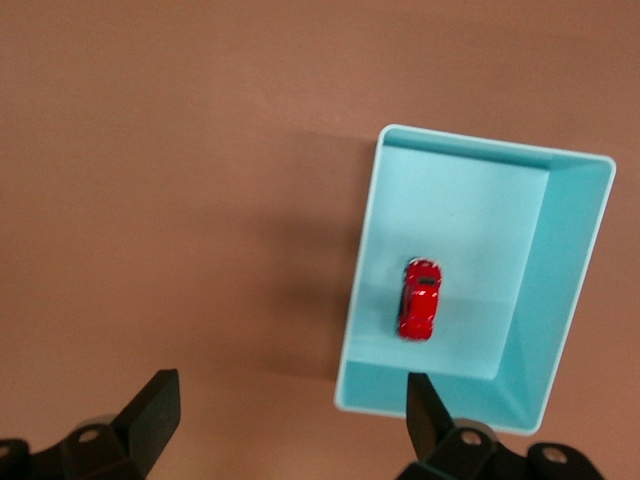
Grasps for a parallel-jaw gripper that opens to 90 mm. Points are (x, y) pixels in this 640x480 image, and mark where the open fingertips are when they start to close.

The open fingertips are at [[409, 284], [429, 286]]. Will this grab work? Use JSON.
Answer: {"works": false, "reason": "too_narrow"}

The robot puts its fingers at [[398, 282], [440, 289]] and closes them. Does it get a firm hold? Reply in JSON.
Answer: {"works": true}

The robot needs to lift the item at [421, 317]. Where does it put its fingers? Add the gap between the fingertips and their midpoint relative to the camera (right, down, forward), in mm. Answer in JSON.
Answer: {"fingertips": [[385, 301], [448, 301]], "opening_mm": 80, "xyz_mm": [119, 76, 490]}

